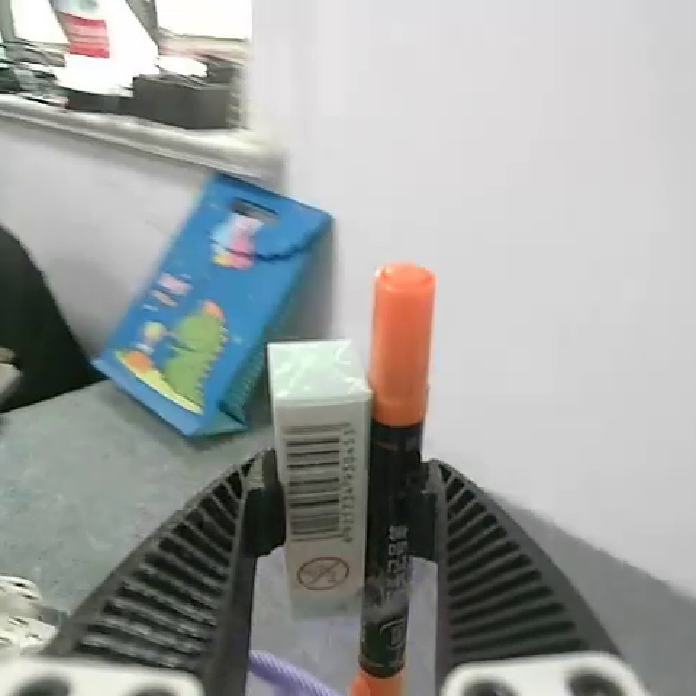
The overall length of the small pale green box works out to 5.7 centimeters.
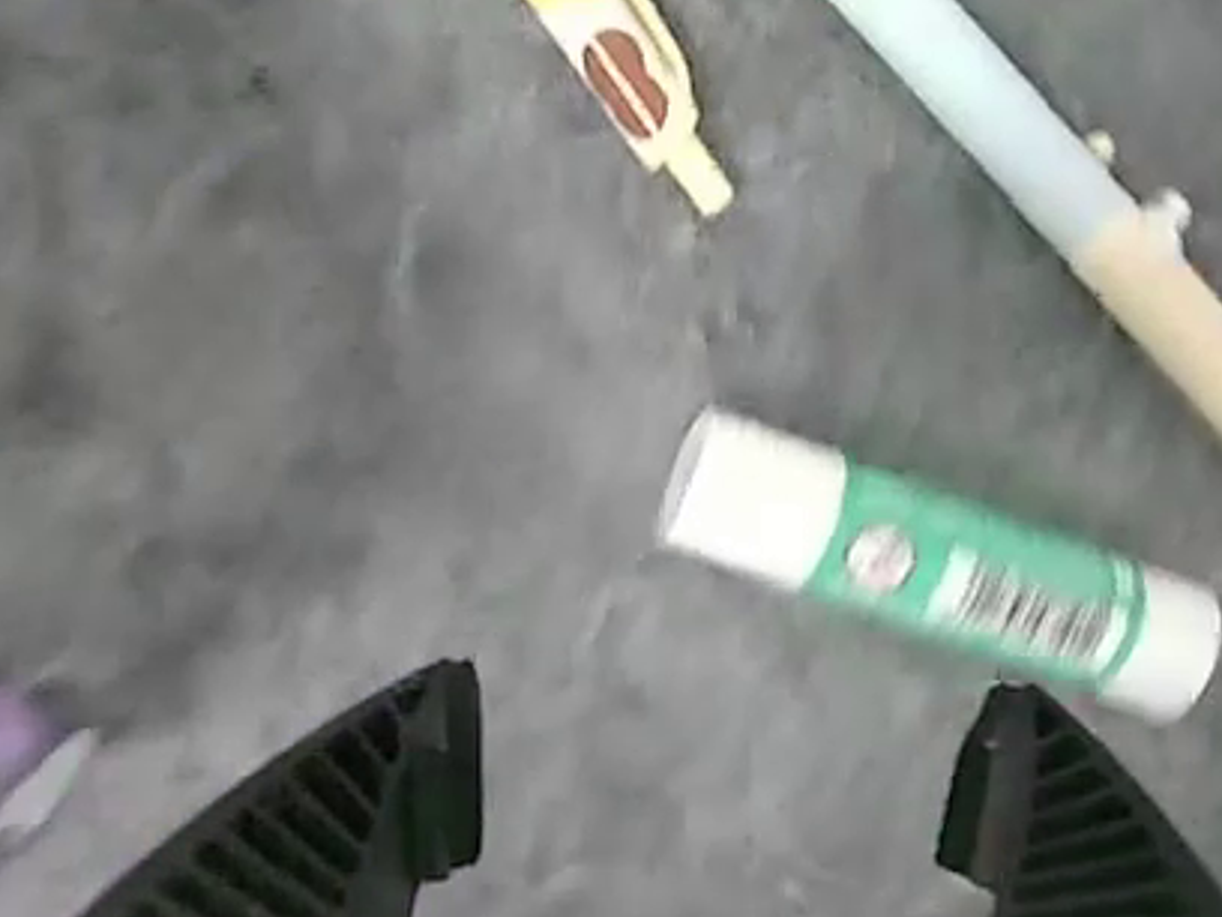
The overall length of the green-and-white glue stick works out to 8.9 centimeters.
